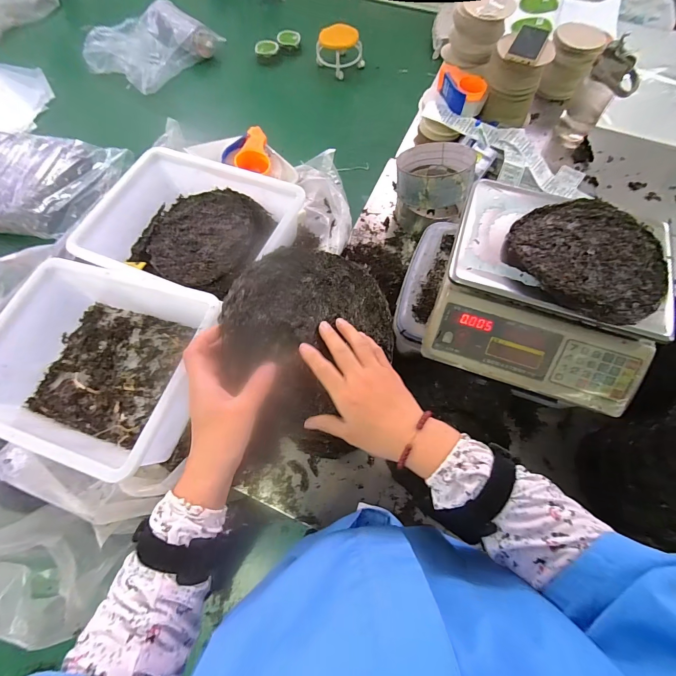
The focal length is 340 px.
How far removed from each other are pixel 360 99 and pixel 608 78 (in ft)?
5.846

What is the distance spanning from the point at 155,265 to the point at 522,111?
3.734ft

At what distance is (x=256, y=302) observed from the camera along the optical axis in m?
0.373

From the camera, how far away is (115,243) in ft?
2.245

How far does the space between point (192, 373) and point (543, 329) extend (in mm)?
519

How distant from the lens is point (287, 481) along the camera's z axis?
692 mm

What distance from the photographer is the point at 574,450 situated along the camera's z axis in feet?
2.293

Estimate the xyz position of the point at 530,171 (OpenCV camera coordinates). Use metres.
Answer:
(0.573, -0.495, 1.005)

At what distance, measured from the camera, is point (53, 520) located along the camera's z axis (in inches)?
25.18

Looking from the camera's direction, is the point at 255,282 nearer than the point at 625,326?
Yes

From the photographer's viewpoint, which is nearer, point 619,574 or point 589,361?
point 619,574

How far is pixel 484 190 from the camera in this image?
1.983 ft

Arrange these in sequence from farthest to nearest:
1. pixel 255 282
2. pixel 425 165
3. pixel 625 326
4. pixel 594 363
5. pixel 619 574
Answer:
pixel 425 165 → pixel 594 363 → pixel 625 326 → pixel 255 282 → pixel 619 574

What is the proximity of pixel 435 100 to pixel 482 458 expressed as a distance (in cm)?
113.0

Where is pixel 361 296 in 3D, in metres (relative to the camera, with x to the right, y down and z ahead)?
(0.030, -0.052, 0.426)

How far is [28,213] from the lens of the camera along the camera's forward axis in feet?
5.883

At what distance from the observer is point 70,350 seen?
2.115ft

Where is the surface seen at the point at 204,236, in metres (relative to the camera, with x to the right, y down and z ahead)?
(-0.259, -0.197, 0.656)

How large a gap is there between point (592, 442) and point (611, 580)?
21.25 inches

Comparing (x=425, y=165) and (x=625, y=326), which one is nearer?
(x=625, y=326)

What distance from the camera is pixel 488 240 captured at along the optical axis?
0.560 m

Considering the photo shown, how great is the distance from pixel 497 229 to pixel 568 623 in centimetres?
51.8

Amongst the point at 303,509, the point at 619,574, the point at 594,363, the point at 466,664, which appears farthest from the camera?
the point at 303,509
